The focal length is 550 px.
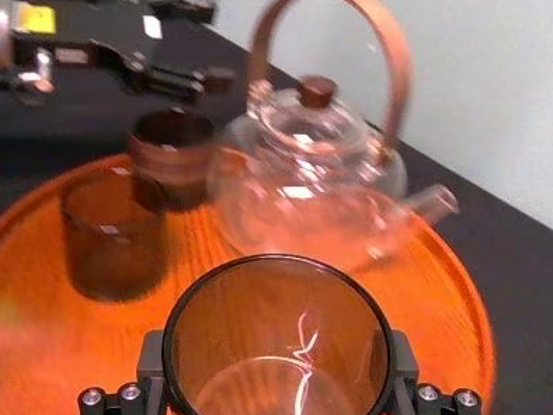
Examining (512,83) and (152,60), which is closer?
(152,60)

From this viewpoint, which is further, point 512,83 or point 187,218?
point 512,83

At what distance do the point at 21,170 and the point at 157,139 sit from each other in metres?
0.13

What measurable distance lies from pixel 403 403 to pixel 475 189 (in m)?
0.40

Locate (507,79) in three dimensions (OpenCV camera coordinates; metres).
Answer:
(0.208, -0.116, 0.500)

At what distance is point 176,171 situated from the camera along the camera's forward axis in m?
0.41

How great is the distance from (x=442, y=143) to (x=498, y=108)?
7.4 cm

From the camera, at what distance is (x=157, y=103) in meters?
0.61

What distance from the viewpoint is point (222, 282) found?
189 millimetres

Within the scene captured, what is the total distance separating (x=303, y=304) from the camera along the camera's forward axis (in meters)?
0.20

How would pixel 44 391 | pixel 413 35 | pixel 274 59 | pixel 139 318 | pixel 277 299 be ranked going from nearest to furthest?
1. pixel 277 299
2. pixel 44 391
3. pixel 139 318
4. pixel 413 35
5. pixel 274 59

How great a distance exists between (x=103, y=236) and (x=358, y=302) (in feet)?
0.62

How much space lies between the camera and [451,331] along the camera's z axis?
1.199 feet

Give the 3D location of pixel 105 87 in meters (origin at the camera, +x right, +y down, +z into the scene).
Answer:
(-0.199, -0.140, 0.632)

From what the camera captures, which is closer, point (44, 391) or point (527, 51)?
point (44, 391)

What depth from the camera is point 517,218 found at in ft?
1.62

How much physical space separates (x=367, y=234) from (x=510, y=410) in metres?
0.13

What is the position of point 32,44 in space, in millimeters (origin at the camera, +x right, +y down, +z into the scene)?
(-164, -110, 361)

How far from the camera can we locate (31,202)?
0.41m

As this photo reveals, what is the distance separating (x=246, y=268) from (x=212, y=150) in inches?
9.19

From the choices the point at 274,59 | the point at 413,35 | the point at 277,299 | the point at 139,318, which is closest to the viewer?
the point at 277,299

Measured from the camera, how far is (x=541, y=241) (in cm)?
46.7

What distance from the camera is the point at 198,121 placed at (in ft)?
1.49
